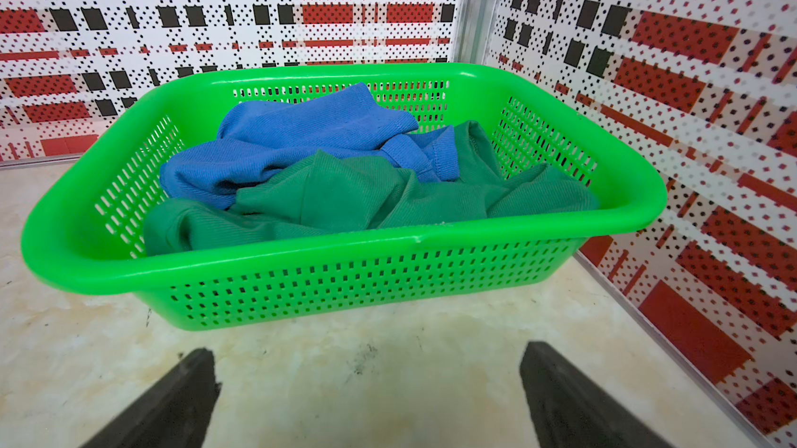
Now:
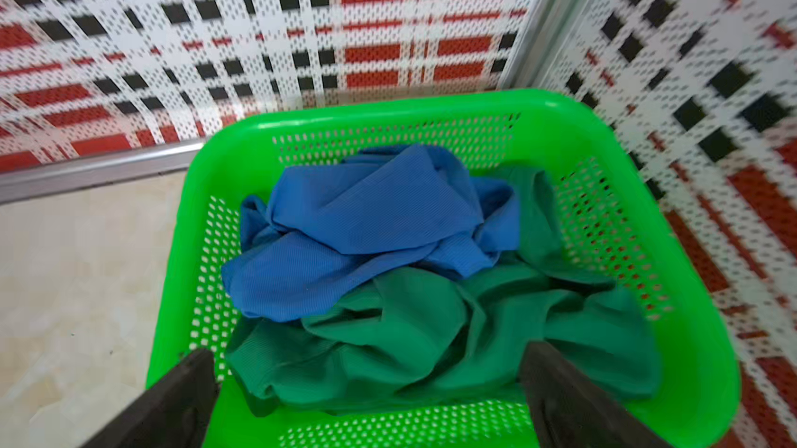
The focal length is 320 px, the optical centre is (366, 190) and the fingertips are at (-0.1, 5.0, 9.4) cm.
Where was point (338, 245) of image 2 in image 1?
[279, 140]
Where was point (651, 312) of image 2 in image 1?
[582, 179]
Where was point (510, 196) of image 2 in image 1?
[446, 128]
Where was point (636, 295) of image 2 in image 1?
[568, 173]
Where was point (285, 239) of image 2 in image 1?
[229, 140]
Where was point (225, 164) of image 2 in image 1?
[182, 101]
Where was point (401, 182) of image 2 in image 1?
[342, 103]
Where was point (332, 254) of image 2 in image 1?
[272, 148]
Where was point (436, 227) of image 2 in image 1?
[373, 128]
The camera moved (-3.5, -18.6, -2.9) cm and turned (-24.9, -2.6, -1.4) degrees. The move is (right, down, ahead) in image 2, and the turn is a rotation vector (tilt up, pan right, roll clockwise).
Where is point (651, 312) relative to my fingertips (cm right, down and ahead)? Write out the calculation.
Match in image 1: (582, 179)
Lens distortion: small
Without the rotation = (582, 179) rotated by (24.9, 2.6, 1.4) degrees = (634, 31)
Disparity in y = 31 − 312 = -281 px
Pixels from centre = 31 − 190 = -159 px
Depth = (focal length × move down − pixels from centre × move ahead) / disparity = (320 × (-18.6) − (-159) × (-2.9)) / (-281) = (-5952 − 461.1) / (-281) = -6413.1 / (-281) = 22.8 cm
Right of the camera ≈ 20.3 cm
Down from the camera ≈ 8.2 cm
From the fingertips = (right, down, depth) − fingertips = (20.3, 8.2, 22.8) − (-0.1, 5.0, 9.4) = (20.4, 3.2, 13.4) cm
Between the fingers? no
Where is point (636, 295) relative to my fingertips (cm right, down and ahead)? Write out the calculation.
Match in image 1: (568, 173)
Lens distortion: small
Without the rotation = (568, 173) rotated by (24.9, 2.6, 1.4) degrees = (619, 23)
Disparity in y = 23 − 295 = -272 px
Pixels from centre = 23 − 190 = -167 px
Depth = (focal length × move down − pixels from centre × move ahead) / disparity = (320 × (-18.6) − (-167) × (-2.9)) / (-272) = (-5952 − 484.3) / (-272) = -6436.3 / (-272) = 23.7 cm
Right of the camera ≈ 20.0 cm
Down from the camera ≈ 7.3 cm
From the fingertips = (right, down, depth) − fingertips = (20.0, 7.3, 23.7) − (-0.1, 5.0, 9.4) = (20.1, 2.3, 14.3) cm
Between the fingers? no
